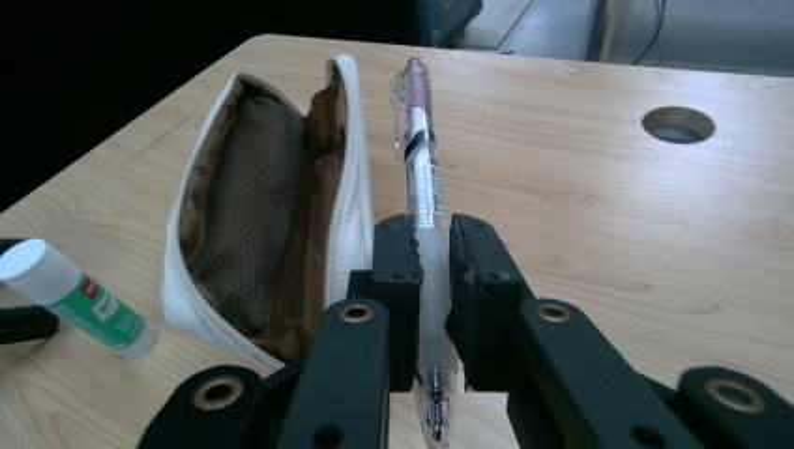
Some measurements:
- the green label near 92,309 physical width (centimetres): 2.4
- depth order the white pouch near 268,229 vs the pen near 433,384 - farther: white pouch
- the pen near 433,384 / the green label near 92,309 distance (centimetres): 22.7
